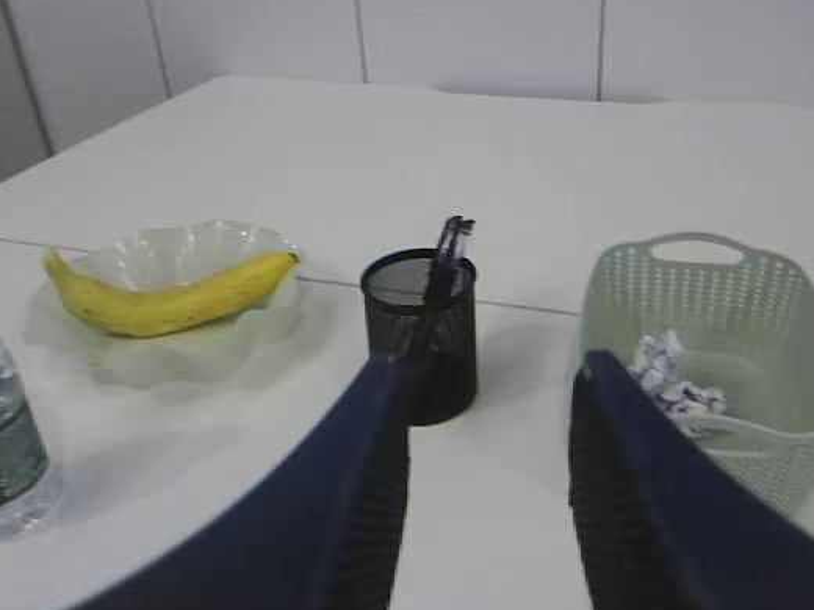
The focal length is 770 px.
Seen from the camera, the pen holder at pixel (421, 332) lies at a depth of 52 centimetres.
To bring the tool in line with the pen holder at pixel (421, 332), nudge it left.
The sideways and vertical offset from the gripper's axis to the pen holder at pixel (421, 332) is 4 centimetres left and 21 centimetres down.
